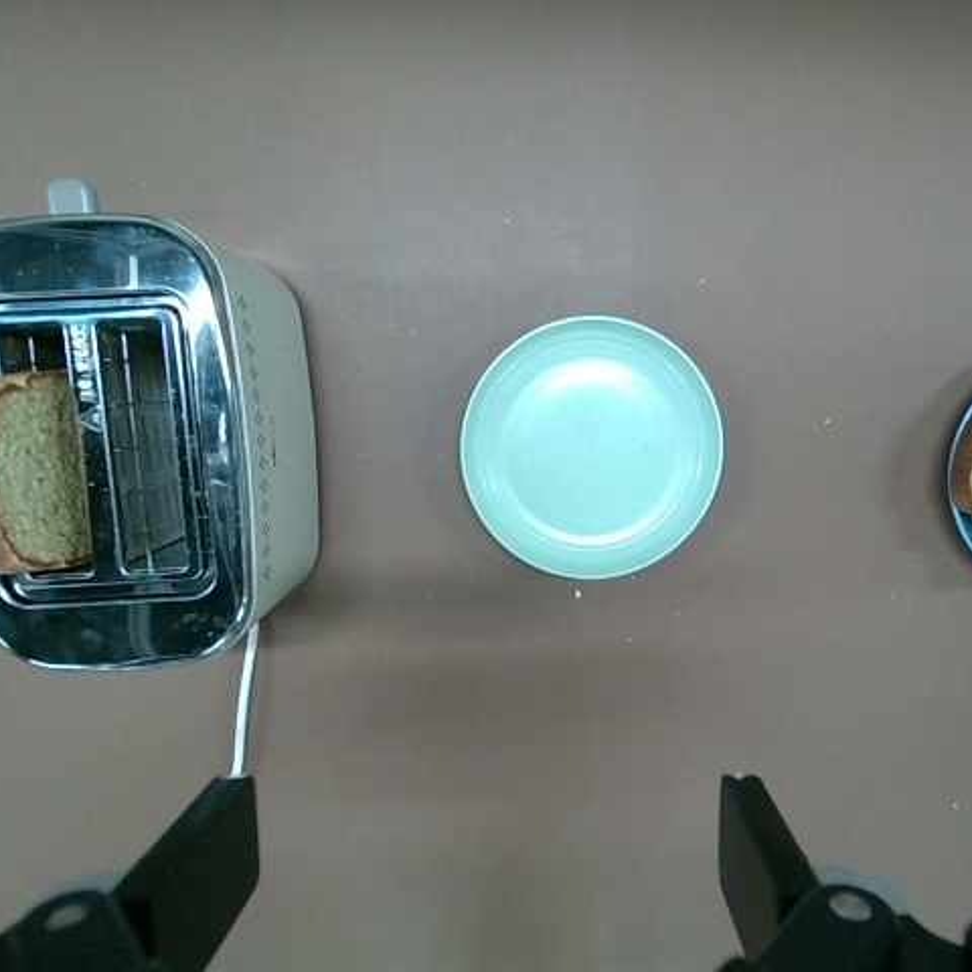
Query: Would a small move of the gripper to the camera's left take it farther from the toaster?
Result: no
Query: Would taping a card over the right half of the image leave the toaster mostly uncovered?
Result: yes
